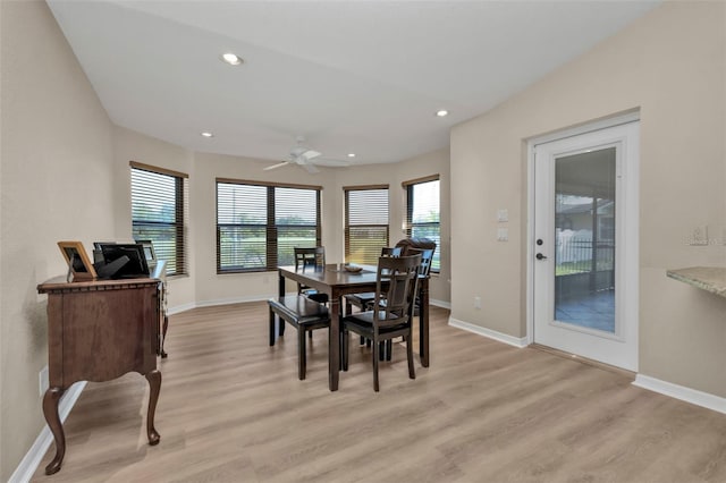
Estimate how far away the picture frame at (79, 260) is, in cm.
182.1
